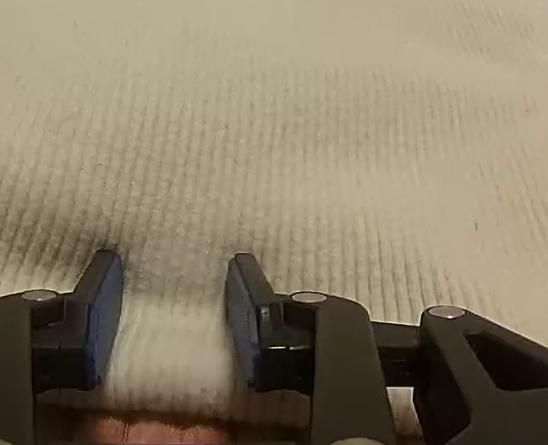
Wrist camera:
- Give me the range from the camera to pixel column 214, row 332.
- 5.2 in.
- Distance of pixel column 345, row 311 from the lens?
- 3.9 in.
- How far are pixel column 171, row 385 and pixel column 214, row 332 from each other?
- 0.6 in.
- Find the depth of pixel column 546, row 72.
- 9.1 in.
- Estimate how far from the lens pixel column 171, row 385 is.
- 4.8 in.
- Let me know the depth of pixel column 263, row 361.
- 3.8 in.
- What's the 3D distance pixel column 546, row 72 to pixel column 143, row 75?
- 6.2 in.
